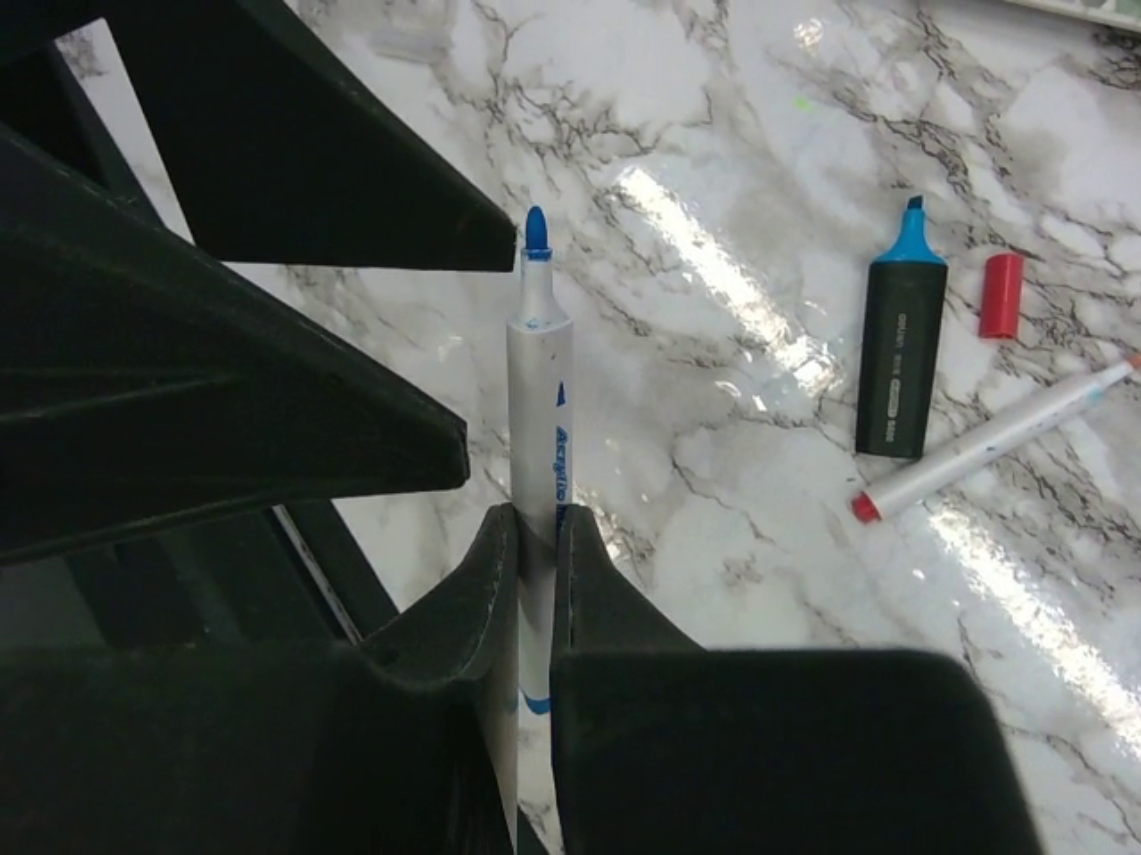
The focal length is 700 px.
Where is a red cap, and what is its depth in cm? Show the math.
Location: (1004, 268)
Edges: (998, 337), (1004, 253)
Size in pixels = sqrt((1004 - 998)^2 + (337 - 253)^2) = 84 px
Physical size ≈ 3.1 cm
Depth = focal length * physical size / size in pixels = 700 * 3.1 / 84 = 25.8 cm
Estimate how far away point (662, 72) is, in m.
0.309
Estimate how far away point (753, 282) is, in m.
0.292
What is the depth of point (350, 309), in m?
0.351
